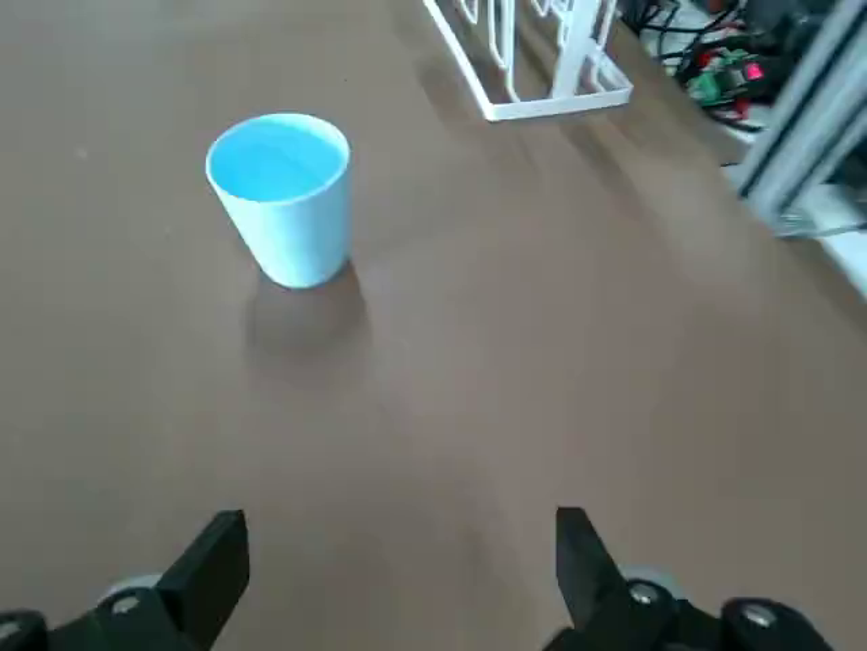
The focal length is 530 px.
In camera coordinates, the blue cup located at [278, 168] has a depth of 0.317 metres.
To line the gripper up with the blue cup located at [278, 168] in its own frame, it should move 0.087 metres left and 0.131 metres up.
